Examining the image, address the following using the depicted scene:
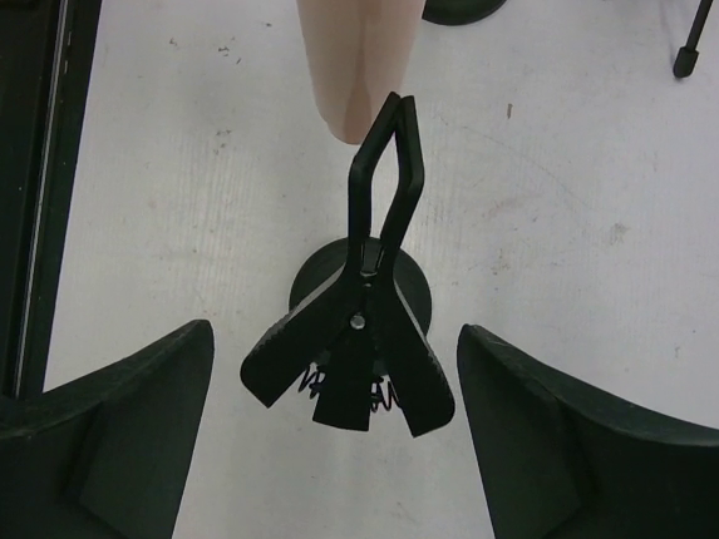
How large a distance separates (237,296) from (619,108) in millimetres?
341

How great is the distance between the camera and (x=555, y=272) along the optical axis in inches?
15.44

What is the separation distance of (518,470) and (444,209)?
1.016 ft

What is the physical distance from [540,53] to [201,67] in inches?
10.89

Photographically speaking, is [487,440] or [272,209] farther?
[272,209]

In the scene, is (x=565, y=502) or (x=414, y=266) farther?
(x=414, y=266)

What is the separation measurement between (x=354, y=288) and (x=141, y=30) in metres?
0.391

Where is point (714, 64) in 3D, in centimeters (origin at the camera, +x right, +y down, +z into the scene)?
(28.7, -16.6, 40.6)

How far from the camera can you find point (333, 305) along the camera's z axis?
12.0cm

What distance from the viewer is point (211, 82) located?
1.311ft

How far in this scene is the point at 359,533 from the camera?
374 millimetres

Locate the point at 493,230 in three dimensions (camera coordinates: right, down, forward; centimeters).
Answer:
(10.6, -3.1, 39.4)

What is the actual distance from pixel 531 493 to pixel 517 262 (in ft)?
1.039

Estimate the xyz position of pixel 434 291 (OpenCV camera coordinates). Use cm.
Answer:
(5.9, 1.7, 39.0)

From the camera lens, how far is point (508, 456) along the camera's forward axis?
0.105 m

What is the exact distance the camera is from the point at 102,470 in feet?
0.260

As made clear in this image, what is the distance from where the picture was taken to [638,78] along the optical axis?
0.404 m

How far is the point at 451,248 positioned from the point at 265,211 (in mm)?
150

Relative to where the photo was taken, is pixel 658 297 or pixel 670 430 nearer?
pixel 670 430

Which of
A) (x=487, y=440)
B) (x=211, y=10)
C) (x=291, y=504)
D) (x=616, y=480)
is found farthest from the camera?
(x=211, y=10)

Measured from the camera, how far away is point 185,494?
0.374 m

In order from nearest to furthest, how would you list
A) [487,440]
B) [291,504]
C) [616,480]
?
[616,480]
[487,440]
[291,504]

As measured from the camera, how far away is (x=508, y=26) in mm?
406
